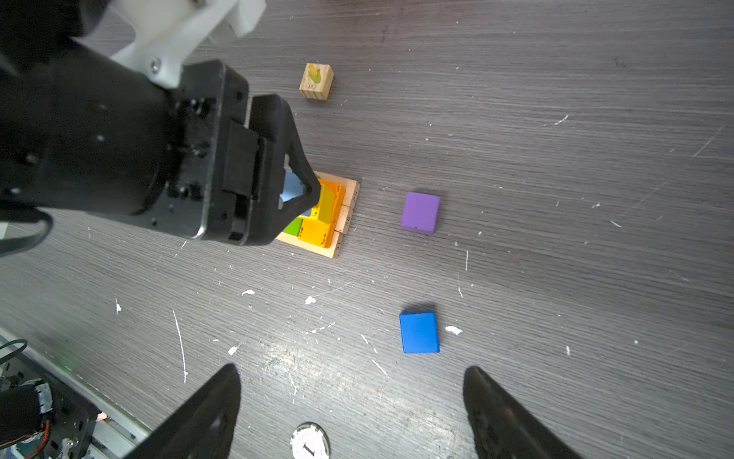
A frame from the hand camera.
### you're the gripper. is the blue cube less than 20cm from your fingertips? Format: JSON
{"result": true}

